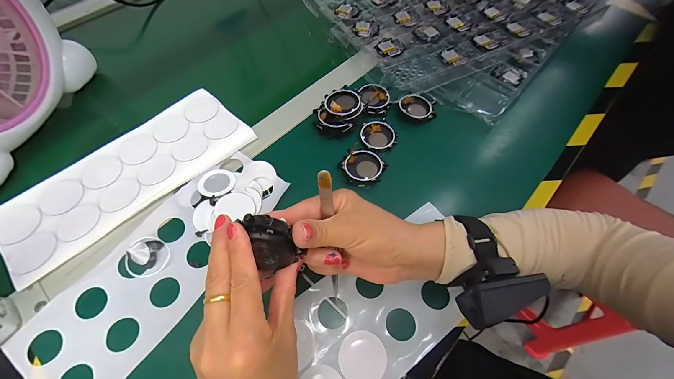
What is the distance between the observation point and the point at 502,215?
0.281 m

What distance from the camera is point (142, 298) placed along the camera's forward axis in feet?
0.963

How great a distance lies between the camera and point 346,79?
434 millimetres

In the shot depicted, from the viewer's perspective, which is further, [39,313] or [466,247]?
[39,313]

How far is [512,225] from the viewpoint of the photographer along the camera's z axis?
269mm

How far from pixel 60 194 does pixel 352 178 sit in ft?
1.094

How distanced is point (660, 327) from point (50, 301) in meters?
0.521

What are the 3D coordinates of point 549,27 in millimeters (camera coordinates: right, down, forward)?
(334, -254, 460)

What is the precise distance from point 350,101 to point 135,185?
27.3cm

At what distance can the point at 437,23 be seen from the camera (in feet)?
1.552

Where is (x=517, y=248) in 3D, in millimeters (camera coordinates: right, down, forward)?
(159, 52, 260)

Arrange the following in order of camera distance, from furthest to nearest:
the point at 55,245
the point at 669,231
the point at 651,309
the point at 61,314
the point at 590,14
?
the point at 669,231, the point at 590,14, the point at 55,245, the point at 61,314, the point at 651,309

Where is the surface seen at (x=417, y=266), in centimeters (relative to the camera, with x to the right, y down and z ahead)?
(6.5, 6.2, 23.8)

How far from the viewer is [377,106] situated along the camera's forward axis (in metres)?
0.407

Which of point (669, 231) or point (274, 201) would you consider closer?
point (274, 201)

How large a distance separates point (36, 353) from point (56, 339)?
0.016m

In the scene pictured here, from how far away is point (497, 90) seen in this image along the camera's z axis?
0.436 meters

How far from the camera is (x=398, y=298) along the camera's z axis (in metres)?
0.296

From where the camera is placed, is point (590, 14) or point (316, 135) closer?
point (316, 135)

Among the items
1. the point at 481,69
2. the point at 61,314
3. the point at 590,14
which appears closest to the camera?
the point at 61,314

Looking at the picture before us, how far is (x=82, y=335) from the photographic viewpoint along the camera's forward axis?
0.277m

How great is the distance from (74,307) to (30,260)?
7.5 centimetres

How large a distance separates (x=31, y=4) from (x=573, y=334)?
1.251 meters
